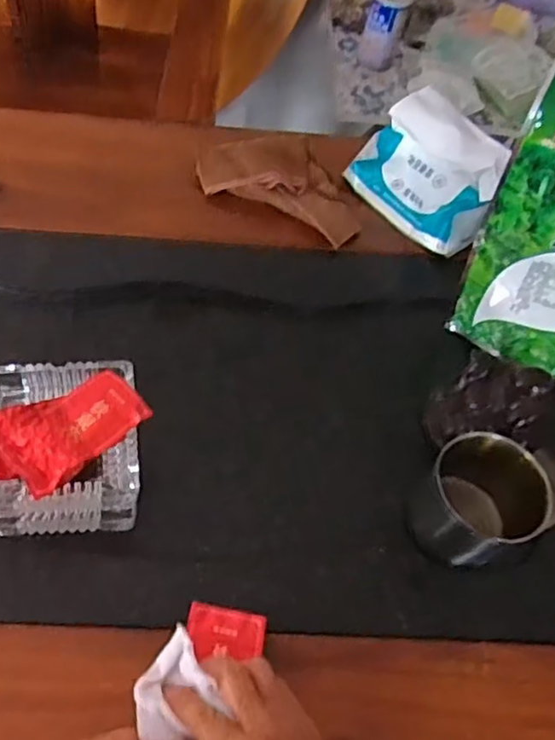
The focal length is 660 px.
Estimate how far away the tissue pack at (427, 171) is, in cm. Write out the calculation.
Edges: (371, 136), (484, 221)
Actual size ≈ 15.4 cm
Size in pixels = sqrt((484 - 371)^2 + (221 - 136)^2) = 141 px
Depth = focal length * actual size / size in pixels = 660 * 15.4 / 141 = 72.1 cm
